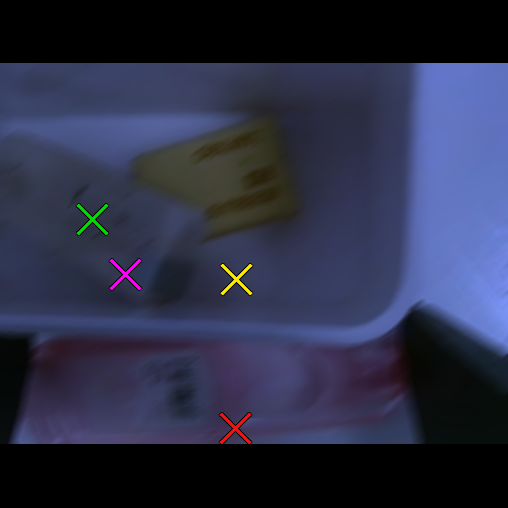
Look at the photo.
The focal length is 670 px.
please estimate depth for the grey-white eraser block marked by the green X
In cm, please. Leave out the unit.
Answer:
13.3
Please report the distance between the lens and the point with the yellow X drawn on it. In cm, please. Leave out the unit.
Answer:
15.1
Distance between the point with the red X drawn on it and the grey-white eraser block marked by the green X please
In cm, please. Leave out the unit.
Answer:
5.4
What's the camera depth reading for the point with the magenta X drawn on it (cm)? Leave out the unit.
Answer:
12.8
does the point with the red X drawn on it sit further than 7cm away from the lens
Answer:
yep
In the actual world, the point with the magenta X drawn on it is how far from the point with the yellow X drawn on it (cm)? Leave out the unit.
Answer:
3.1
